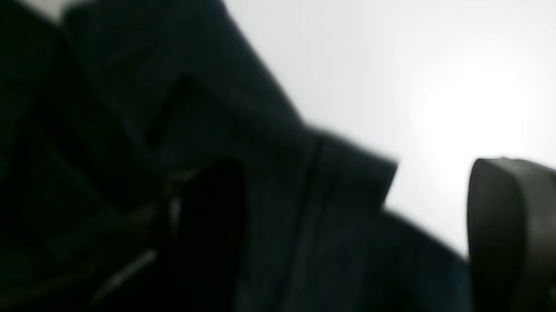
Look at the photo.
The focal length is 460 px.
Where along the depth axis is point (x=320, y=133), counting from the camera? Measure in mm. 151 mm.
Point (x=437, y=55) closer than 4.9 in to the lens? No.
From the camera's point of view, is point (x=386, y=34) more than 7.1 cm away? Yes.
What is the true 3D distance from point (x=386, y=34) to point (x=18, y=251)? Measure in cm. 13.3 cm.
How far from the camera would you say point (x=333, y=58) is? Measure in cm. 15.9 cm.
